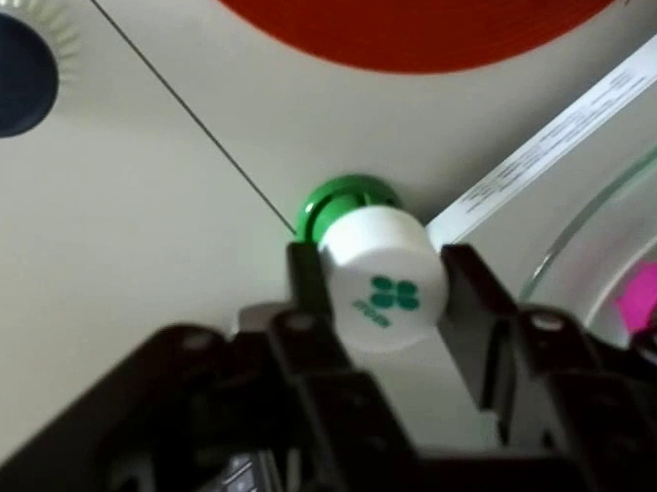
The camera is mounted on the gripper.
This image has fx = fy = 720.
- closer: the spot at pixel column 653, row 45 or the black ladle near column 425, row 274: not in view
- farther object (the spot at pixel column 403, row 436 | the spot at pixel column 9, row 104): the spot at pixel column 9, row 104
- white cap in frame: 1
